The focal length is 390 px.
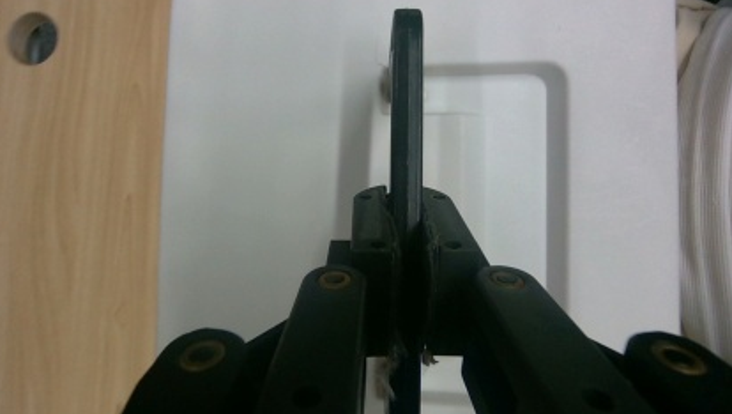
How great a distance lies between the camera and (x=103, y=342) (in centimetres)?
33.3

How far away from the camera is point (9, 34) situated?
0.350m

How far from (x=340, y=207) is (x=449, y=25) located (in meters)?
0.176

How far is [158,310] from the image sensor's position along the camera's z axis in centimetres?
33.0

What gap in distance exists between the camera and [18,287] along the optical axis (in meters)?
0.341

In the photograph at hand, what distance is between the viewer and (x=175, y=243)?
0.331 meters

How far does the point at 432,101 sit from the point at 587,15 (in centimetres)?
14.3

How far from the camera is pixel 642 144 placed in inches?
11.85

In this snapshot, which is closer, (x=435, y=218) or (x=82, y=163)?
(x=435, y=218)

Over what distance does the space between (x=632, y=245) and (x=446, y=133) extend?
16.8 cm

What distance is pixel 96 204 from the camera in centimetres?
33.8

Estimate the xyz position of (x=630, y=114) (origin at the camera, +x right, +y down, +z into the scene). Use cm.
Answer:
(20.9, -7.3, 30.3)

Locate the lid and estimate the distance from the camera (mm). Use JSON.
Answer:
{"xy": [271, 128], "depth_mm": 326}

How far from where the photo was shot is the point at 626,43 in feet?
1.005

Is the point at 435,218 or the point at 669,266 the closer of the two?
the point at 435,218

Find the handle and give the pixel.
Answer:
[407,101]

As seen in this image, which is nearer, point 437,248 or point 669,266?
point 437,248

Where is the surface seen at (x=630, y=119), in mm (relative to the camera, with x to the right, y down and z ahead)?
(209, -69, 303)

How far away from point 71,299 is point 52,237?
0.192ft
